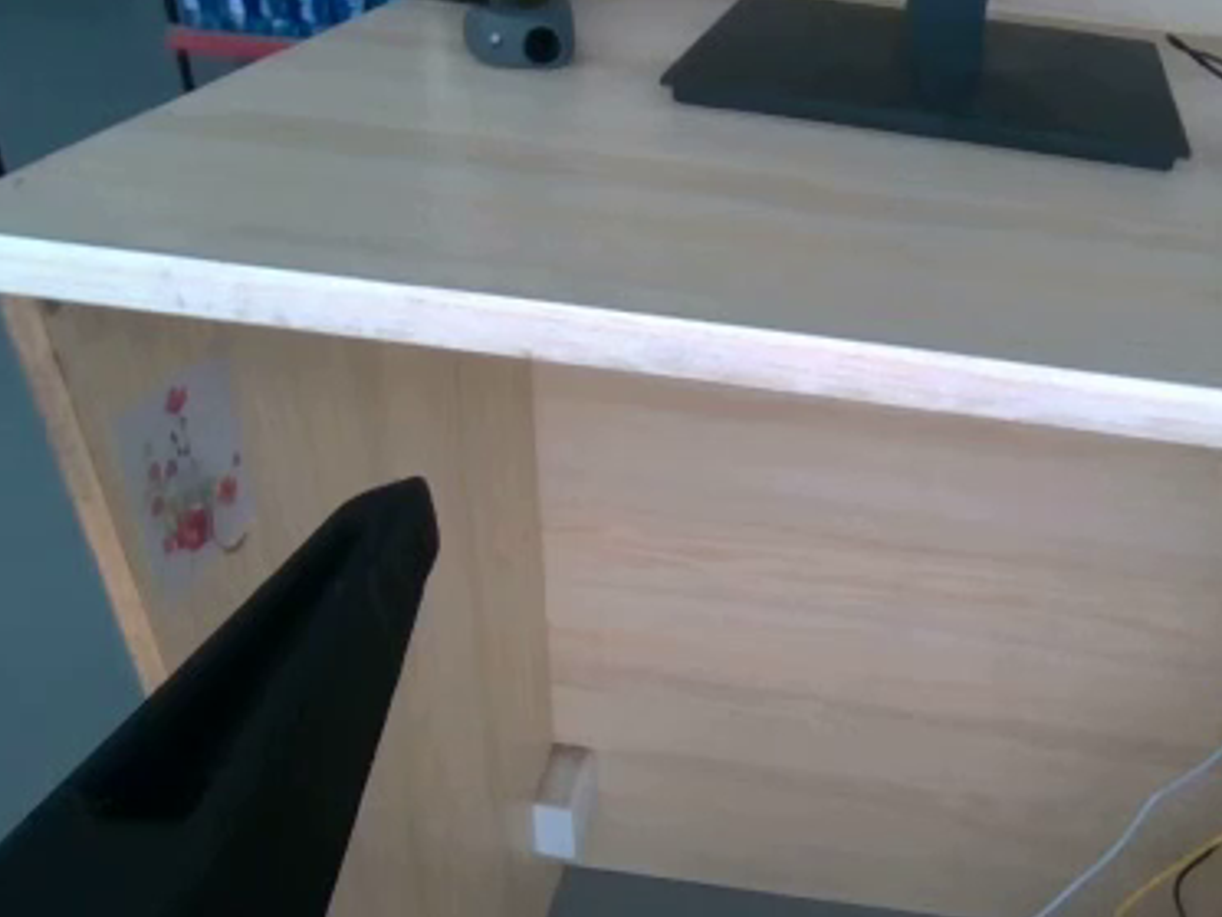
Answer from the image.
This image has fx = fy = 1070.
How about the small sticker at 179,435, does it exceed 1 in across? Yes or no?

yes

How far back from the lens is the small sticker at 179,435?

436 mm

